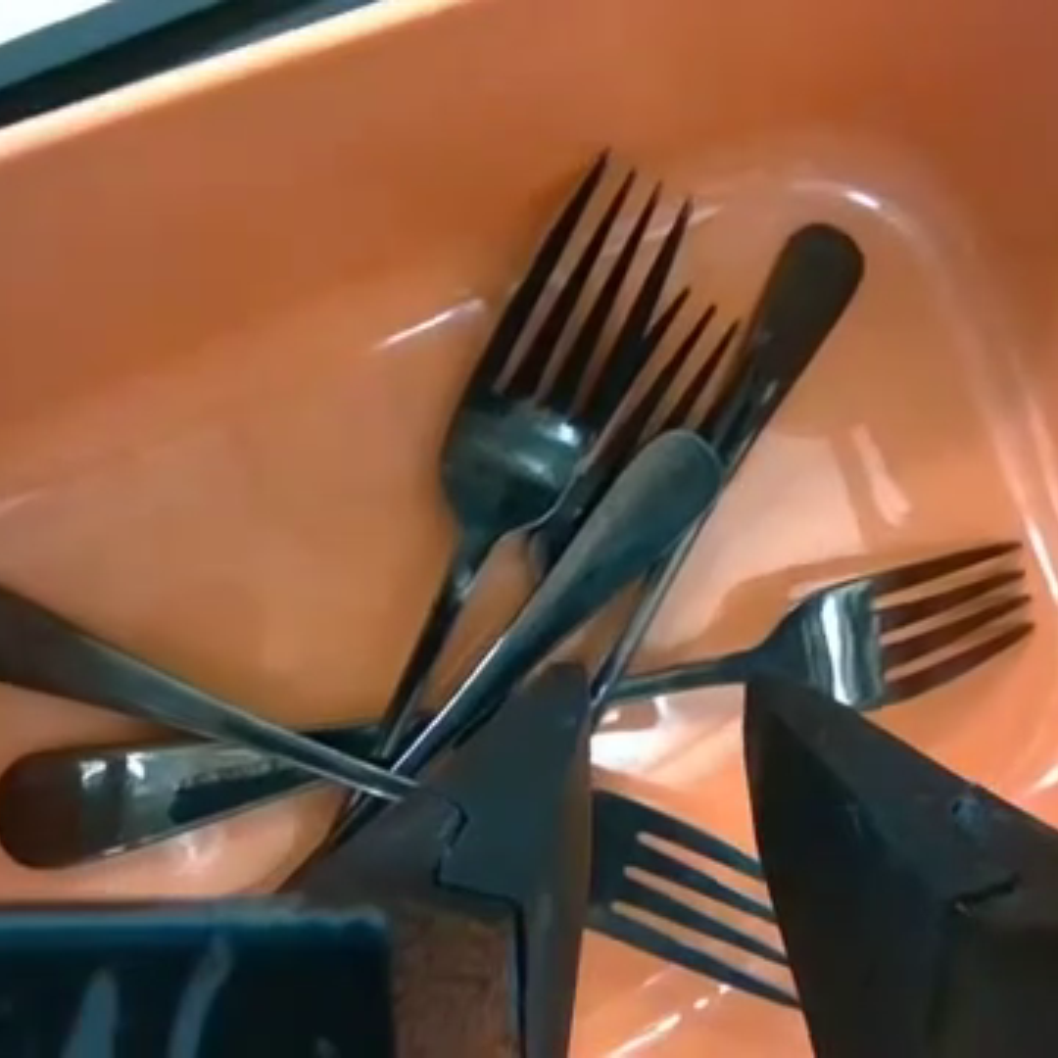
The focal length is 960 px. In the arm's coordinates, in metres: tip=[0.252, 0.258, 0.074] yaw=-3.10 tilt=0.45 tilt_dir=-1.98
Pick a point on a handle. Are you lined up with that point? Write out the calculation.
Handle: pixel (650, 486)
Where the gripper would land: (559, 660)
Offset right in the picture ≈ 0.016 m
Offset up in the picture ≈ 0.032 m
Picture right, in the arm's axes = (cos(yaw), sin(yaw)) = (cos(-3.10), sin(-3.10)) = (-0.999, -0.042)
Picture up, in the arm's axes = (-sin(yaw), cos(yaw)) = (0.042, -0.999)
Move = offset right · picture right + offset up · picture up = 0.016 · (-0.999, -0.042) + 0.032 · (0.042, -0.999) = (-0.015, -0.033) m
Target = tip + move = (0.252, 0.258) + (-0.015, -0.033) = (0.237, 0.225) m
Length of the move = √((-0.015)² + (-0.033)²) = 0.036 m
Lined up (within 0.02 m)? 0.036 ≥ 0.02, so no
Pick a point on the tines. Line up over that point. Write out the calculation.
Tines: pixel (665, 880)
Where the gripper would land: (559, 660)
Offset right in the picture ≈ 0.018 m
Offset up in the picture ≈ -0.041 m
Picture right, in the arm's axes = (cos(yaw), sin(yaw)) = (cos(-3.10), sin(-3.10)) = (-0.999, -0.042)
Picture up, in the arm's axes = (-sin(yaw), cos(yaw)) = (0.042, -0.999)
Move = offset right · picture right + offset up · picture up = 0.018 · (-0.999, -0.042) + (-0.041) · (0.042, -0.999) = (-0.020, 0.040) m
Target = tip + move = (0.252, 0.258) + (-0.020, 0.040) = (0.232, 0.298) m
Length of the move = √((-0.020)² + 0.040²) = 0.045 m
Lined up before moving (within 0.02 m)? 0.045 ≥ 0.02, so no
